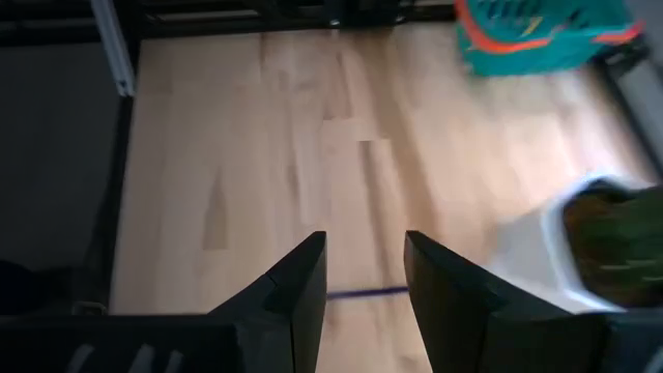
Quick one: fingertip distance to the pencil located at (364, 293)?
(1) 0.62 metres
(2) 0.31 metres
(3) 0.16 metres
2
